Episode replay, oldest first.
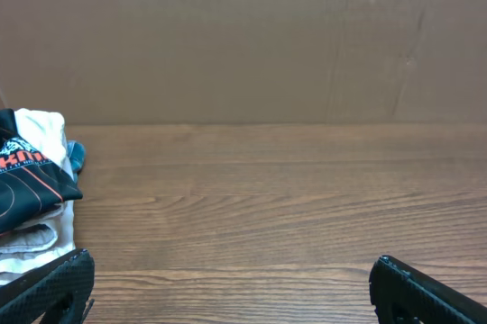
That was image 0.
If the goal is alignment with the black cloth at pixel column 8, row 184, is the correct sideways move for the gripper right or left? left
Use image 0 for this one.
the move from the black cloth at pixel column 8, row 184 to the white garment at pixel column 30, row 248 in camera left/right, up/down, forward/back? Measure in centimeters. right: 0.6 centimeters / down: 5.9 centimeters / forward: 1.8 centimeters
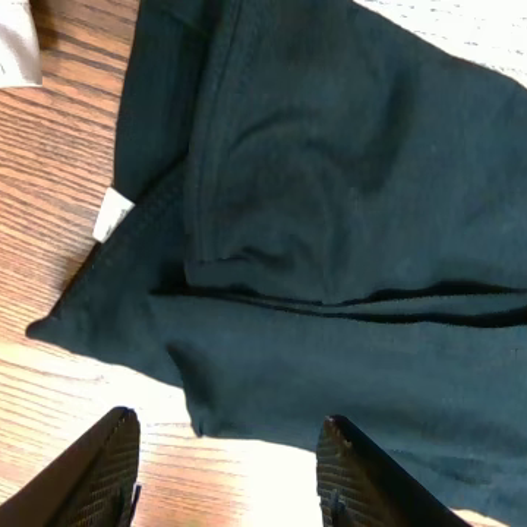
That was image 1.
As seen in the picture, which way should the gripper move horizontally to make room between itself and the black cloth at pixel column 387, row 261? left
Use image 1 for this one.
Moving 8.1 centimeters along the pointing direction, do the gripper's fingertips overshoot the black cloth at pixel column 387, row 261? no
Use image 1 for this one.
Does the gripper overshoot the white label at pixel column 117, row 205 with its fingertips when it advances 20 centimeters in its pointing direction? yes
